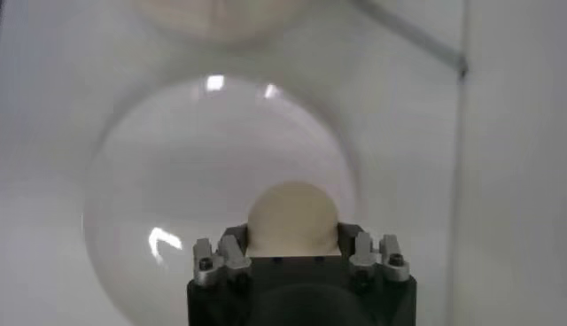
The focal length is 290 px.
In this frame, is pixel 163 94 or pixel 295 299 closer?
pixel 295 299

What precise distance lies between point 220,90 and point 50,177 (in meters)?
0.226

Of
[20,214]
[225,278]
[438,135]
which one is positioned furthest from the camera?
[438,135]

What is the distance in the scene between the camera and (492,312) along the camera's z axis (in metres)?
0.359

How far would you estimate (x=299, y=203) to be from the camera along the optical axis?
22.6 cm

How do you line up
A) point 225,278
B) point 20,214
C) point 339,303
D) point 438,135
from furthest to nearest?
point 438,135 > point 20,214 > point 225,278 > point 339,303

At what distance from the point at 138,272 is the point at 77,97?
0.224 metres

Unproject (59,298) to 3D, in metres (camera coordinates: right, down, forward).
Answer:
(-0.263, 0.151, 0.336)

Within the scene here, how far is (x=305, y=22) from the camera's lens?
39.2 cm

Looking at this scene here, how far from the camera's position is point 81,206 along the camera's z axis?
34.5 cm

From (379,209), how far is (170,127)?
0.288 meters

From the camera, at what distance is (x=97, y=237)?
0.329 metres

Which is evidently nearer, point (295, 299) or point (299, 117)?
point (295, 299)

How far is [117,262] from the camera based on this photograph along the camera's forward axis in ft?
1.107

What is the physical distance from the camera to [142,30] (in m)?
0.364

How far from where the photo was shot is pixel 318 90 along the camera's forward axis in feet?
1.280

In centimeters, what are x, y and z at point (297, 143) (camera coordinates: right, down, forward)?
(1.5, -3.2, 37.3)

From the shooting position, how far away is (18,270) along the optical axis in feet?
1.091

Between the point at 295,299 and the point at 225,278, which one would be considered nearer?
the point at 295,299

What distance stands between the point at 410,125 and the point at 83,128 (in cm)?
42.3

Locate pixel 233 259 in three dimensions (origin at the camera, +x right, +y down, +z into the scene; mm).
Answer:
(-27, 47, 152)

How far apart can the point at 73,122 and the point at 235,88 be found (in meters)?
0.199

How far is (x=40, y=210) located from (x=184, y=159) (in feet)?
0.578
